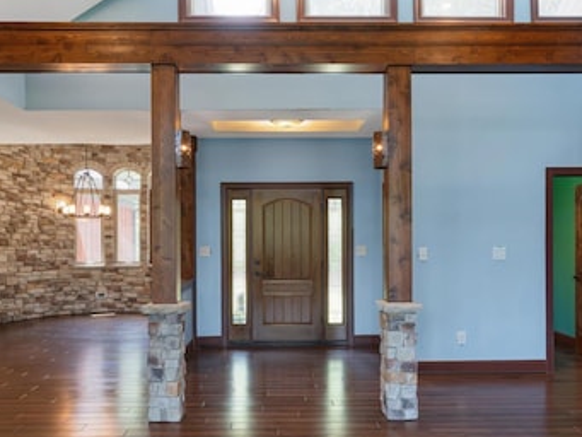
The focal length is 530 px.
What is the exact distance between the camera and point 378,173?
6640mm

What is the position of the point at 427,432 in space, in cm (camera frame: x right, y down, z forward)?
(92, 144, 347)

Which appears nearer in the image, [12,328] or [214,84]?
[214,84]

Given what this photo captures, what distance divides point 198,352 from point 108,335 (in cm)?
181

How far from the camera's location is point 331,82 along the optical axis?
522 cm

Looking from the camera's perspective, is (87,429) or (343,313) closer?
(87,429)

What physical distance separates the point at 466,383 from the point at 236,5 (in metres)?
4.29

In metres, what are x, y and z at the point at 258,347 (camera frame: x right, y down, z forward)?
(-0.40, 1.60, 6.43)

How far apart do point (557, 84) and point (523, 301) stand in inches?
83.2

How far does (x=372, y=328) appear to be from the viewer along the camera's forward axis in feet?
21.2

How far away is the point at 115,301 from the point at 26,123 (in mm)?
4301

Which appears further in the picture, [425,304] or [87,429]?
[425,304]

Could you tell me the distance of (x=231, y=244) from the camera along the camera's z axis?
6603 millimetres

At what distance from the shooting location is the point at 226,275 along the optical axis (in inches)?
256

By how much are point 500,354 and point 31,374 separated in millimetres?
4610

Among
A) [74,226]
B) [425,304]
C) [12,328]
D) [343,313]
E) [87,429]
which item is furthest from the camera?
[74,226]

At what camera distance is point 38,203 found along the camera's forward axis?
9267 millimetres

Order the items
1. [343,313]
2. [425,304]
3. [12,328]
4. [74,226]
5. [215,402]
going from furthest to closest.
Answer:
[74,226]
[12,328]
[343,313]
[425,304]
[215,402]

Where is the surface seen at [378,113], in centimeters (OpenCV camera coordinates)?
(88, -105, 543)

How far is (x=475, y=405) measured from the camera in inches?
160

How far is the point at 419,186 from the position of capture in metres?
5.15

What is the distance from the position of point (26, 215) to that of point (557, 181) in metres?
8.18

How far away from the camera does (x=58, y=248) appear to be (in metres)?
9.40
